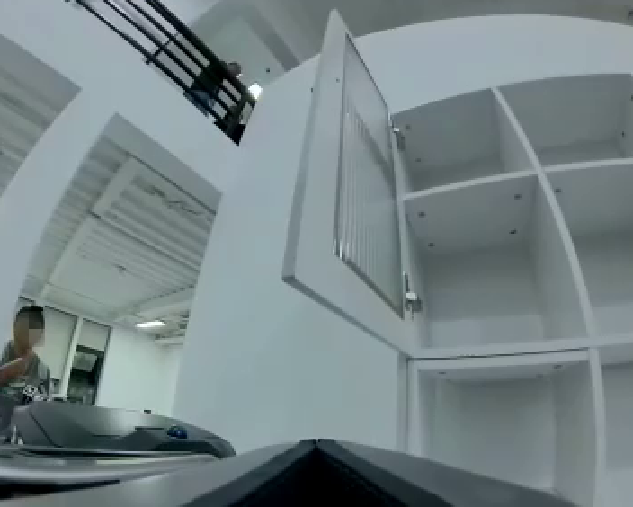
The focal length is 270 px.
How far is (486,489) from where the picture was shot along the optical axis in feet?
0.16

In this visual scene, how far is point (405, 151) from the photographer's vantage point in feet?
2.57

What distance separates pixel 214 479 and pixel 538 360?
1.377ft

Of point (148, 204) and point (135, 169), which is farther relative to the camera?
point (148, 204)

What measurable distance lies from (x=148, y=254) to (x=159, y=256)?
12.1 cm

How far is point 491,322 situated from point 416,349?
281mm

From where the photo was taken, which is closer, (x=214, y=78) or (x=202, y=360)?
(x=202, y=360)

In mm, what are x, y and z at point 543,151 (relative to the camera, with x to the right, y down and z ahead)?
(658, -332, 674)

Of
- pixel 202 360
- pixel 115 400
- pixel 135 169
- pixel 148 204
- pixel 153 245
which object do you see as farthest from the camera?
pixel 115 400

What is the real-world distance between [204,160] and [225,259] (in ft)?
2.45

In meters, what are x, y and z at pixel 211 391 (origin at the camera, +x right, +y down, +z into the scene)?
(-0.421, 0.527, 0.935)

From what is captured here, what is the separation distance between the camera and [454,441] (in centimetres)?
45.2

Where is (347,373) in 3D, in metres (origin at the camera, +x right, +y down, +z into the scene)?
(0.086, 0.319, 0.679)

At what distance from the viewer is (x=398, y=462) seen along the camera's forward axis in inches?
2.80

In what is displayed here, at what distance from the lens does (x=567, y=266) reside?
1.097 ft

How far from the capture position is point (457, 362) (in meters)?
0.35

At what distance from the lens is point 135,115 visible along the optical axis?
4.262 feet

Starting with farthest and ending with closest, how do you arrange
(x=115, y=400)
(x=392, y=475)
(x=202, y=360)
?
(x=115, y=400) > (x=202, y=360) > (x=392, y=475)

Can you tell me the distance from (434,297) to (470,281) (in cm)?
9.7

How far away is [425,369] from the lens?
1.220 ft

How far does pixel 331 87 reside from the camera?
1.155ft

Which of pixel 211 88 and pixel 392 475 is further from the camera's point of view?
pixel 211 88

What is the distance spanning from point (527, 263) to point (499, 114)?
1.198 feet
